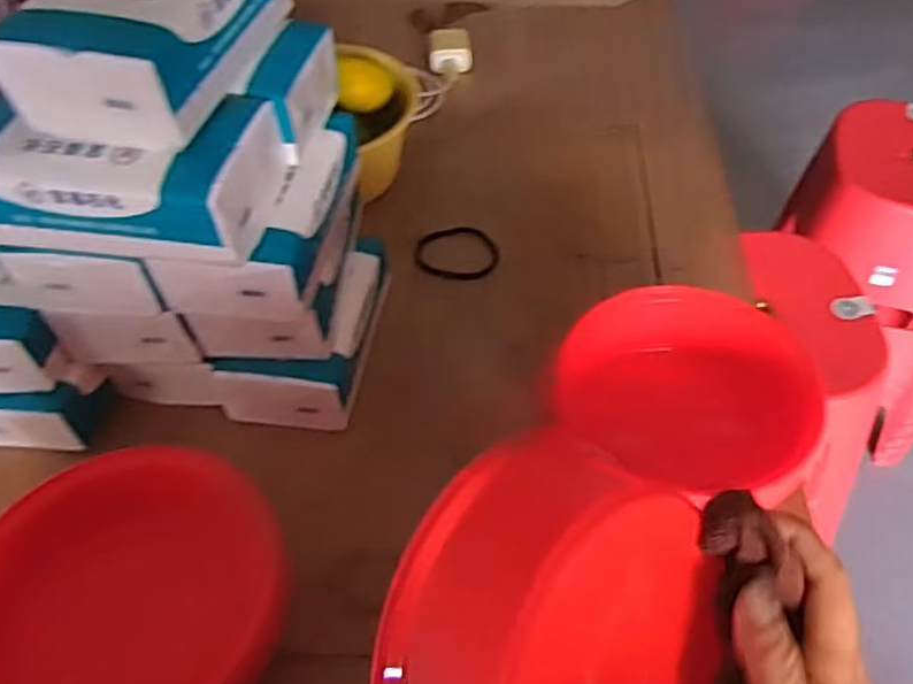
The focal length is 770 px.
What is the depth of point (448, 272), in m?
0.70
